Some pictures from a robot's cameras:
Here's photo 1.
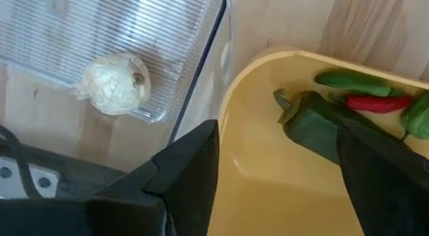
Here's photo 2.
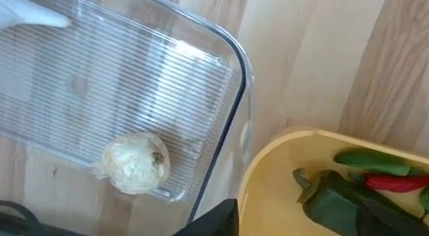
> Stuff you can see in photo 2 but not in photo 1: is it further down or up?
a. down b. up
b.
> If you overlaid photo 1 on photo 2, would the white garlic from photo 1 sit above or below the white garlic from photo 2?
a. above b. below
a.
